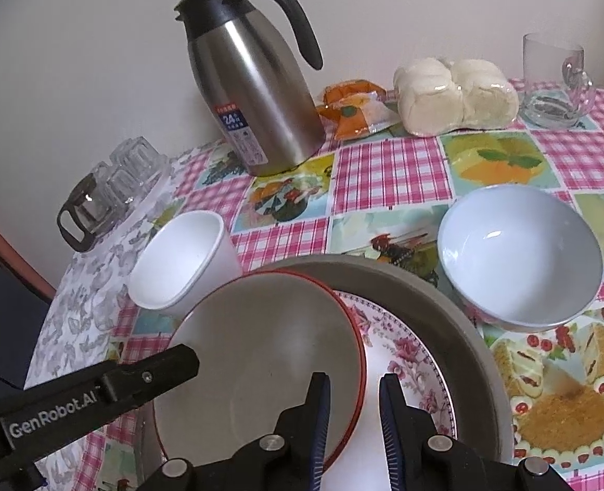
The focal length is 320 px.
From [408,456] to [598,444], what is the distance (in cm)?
17.5

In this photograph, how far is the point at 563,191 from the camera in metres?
0.232

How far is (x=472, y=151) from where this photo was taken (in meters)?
0.306

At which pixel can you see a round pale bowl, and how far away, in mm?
(521, 254), 195 mm

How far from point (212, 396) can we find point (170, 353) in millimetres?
34

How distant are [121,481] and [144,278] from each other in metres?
0.211

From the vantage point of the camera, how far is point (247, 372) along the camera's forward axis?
165 millimetres

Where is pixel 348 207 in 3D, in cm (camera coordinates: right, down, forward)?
(4.6, -3.8, 32.0)

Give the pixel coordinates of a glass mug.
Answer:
(557, 82)

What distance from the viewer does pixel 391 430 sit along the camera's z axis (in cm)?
7.7

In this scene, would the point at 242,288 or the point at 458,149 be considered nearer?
the point at 242,288

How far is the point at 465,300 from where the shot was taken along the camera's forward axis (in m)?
0.159

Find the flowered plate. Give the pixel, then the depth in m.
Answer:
(396, 347), 0.160 m

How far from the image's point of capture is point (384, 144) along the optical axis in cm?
36.9

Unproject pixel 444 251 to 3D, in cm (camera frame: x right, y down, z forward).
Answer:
(8.7, 0.2, 18.3)

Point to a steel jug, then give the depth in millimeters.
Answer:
(250, 87), 338 millimeters

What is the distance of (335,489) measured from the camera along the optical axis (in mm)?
133

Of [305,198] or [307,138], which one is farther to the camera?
[307,138]

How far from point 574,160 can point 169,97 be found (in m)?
0.668

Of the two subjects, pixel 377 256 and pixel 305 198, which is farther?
pixel 305 198

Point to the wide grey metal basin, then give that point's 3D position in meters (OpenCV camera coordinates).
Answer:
(466, 365), at (0.078, 0.055, 0.129)

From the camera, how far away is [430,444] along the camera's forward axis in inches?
2.48
